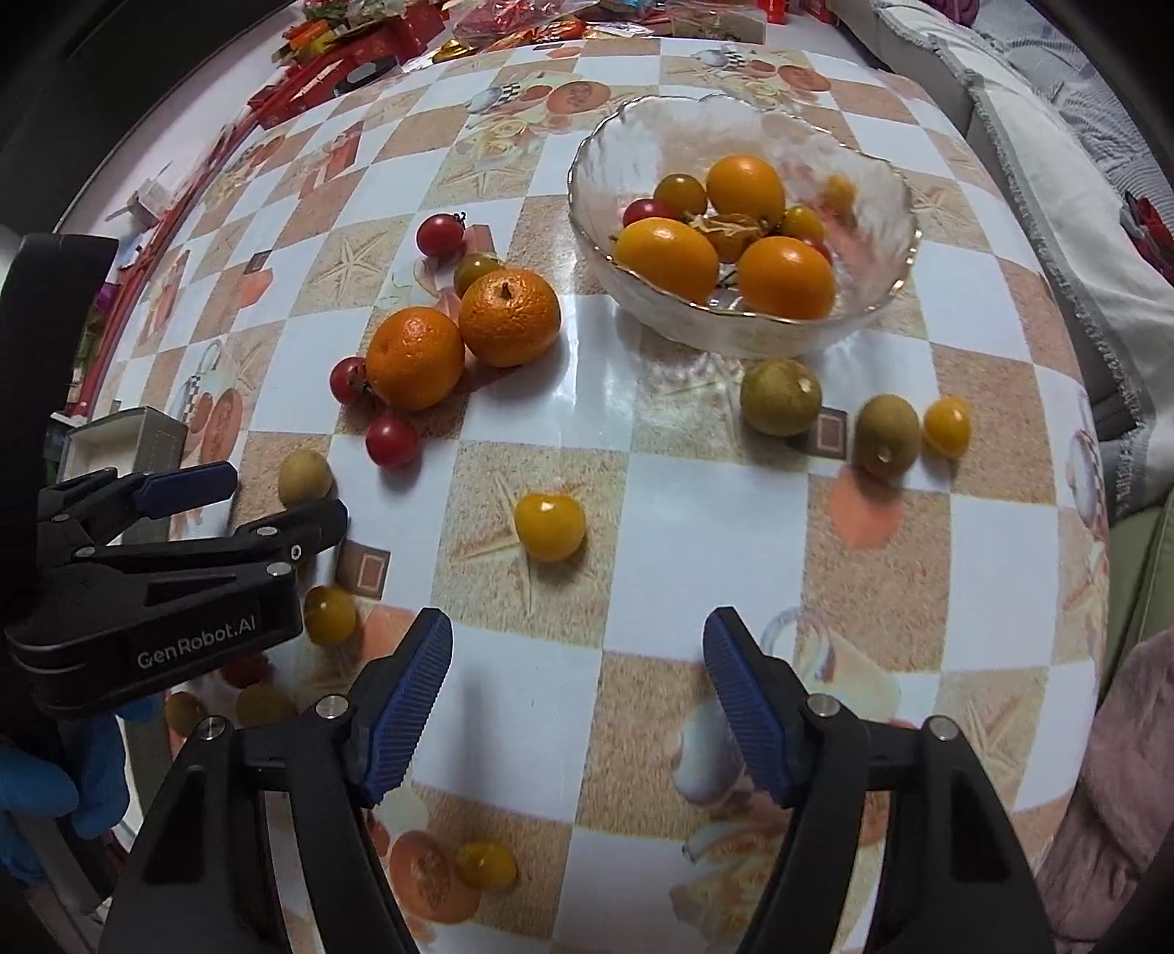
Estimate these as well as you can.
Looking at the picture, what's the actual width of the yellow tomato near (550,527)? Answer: 2.2 centimetres
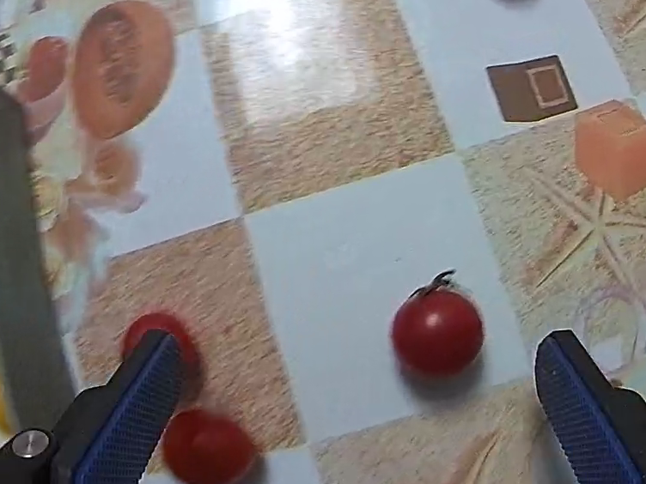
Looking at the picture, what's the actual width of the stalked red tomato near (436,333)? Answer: 2.3 centimetres
